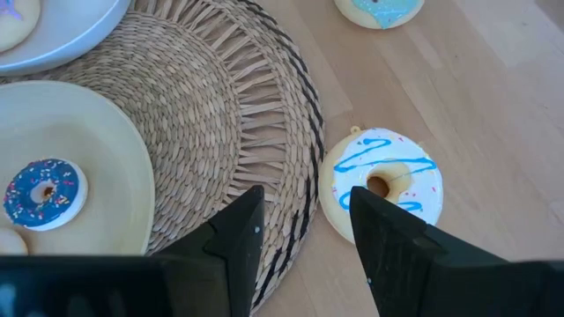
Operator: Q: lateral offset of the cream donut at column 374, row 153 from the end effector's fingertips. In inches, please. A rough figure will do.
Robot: 2 in right
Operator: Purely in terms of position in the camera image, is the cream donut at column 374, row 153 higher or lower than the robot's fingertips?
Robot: higher
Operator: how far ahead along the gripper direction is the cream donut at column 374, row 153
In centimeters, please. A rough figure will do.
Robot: 9 cm
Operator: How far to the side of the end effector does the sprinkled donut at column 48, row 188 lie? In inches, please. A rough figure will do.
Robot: 7 in left
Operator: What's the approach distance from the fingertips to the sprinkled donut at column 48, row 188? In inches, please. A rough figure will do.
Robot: 3 in
